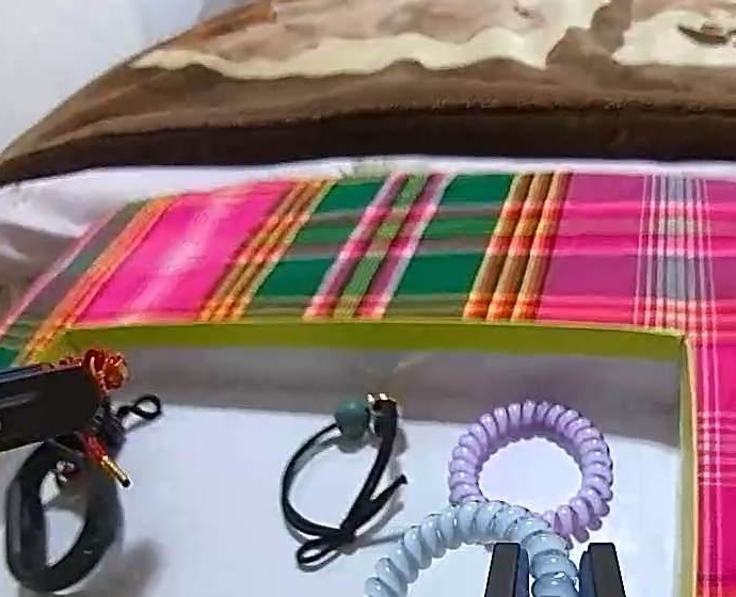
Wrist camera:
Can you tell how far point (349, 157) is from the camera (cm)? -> 53.4cm
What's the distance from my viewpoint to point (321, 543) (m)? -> 0.194m
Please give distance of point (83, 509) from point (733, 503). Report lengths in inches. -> 9.5in
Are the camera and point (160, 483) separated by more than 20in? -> no
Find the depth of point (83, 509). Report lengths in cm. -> 24.2cm
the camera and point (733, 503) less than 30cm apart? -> yes
